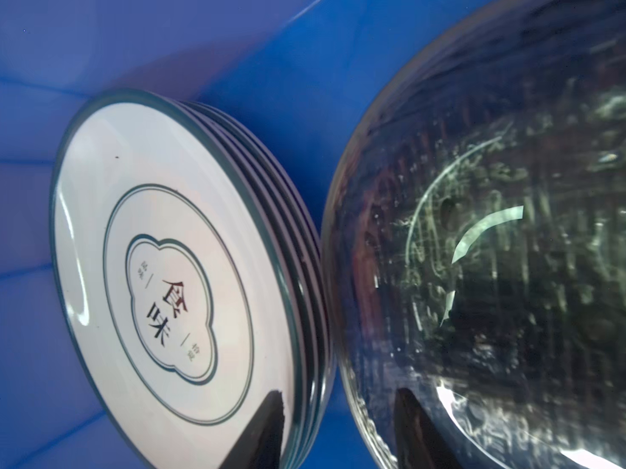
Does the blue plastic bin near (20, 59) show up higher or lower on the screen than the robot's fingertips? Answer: higher
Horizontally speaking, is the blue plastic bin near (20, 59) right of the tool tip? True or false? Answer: false
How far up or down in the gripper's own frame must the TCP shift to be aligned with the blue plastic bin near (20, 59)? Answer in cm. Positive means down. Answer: -9.6
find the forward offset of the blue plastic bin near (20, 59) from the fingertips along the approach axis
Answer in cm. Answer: 4.9
